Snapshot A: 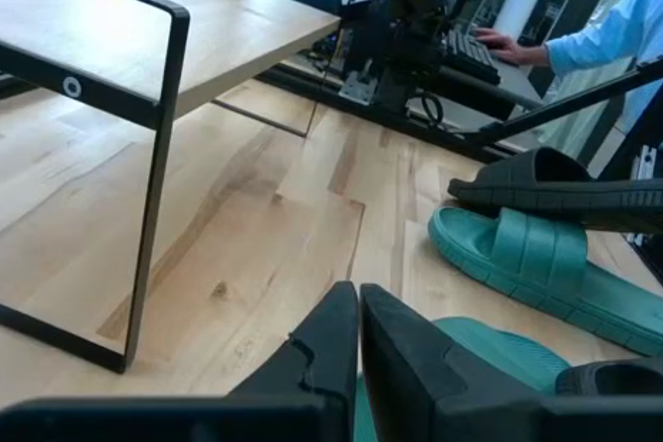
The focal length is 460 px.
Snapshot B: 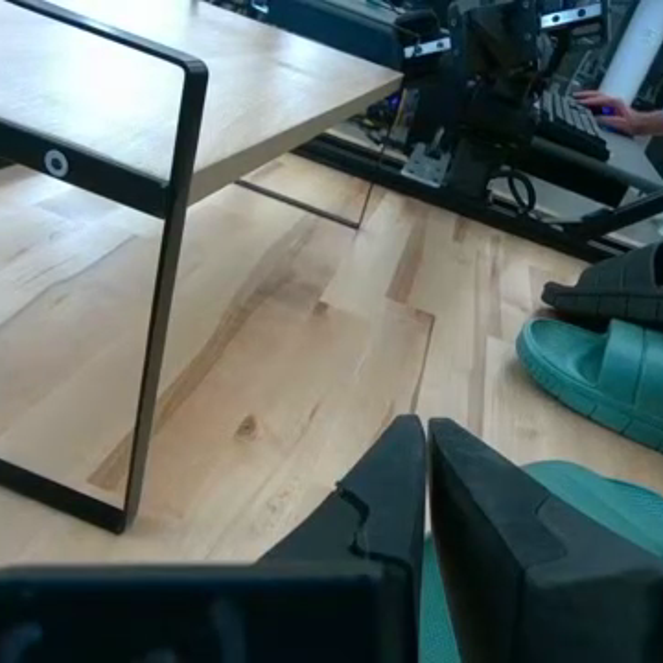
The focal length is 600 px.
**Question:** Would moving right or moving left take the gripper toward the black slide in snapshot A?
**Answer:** Right.

